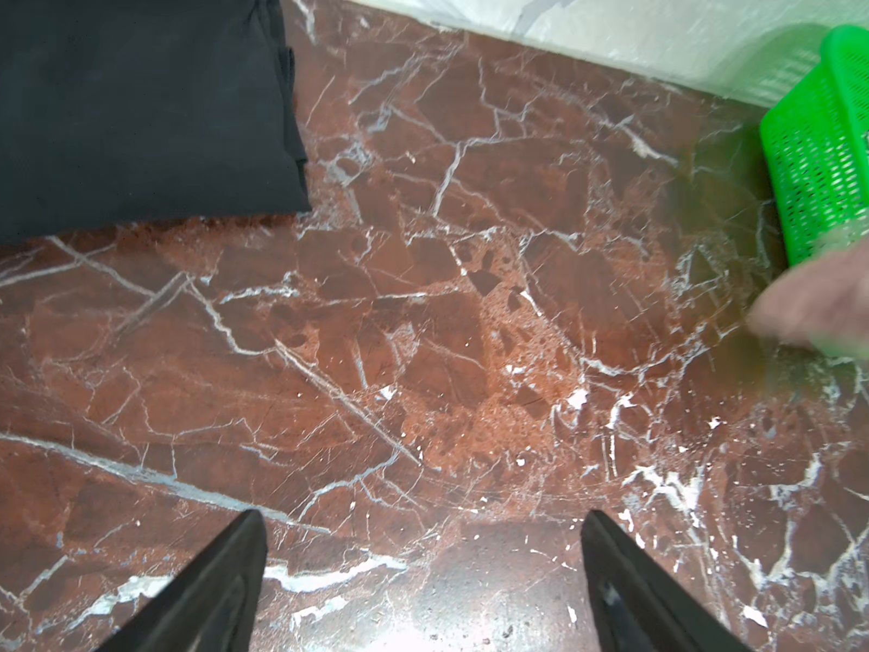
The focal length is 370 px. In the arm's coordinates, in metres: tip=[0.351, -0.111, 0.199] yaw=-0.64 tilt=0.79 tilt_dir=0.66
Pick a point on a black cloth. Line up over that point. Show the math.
Black cloth: pixel (91, 114)
Spot straight below the gripper: (356, 473)
Gap right in the image ≈ -0.185 m
Gap up in the image ≈ 0.211 m
Image right, in the arm's axes = (cos(yaw), sin(yaw)) = (cos(-0.64), sin(-0.64)) = (0.802, -0.597)
Image up, in the arm's axes = (-sin(yaw), cos(yaw)) = (0.597, 0.802)
Move = gap right · image right + gap up · image up = -0.185 · (0.802, -0.597) + 0.211 · (0.597, 0.802) = (-0.022, 0.280) m
Target = tip + move = (0.351, -0.111) + (-0.022, 0.280) = (0.329, 0.169) m
Length of the move = √((-0.022)² + 0.280²) = 0.281 m
Lined up to begin with (within 0.02 m)? 0.281 ≥ 0.02, so no
